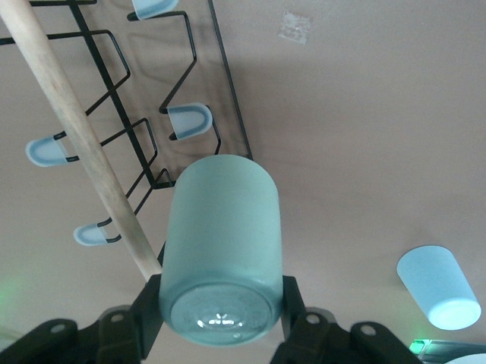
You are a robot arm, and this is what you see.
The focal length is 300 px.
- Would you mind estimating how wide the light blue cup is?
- 6.8 cm
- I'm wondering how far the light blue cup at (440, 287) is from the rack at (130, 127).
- 40.8 cm
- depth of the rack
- 32.8 cm
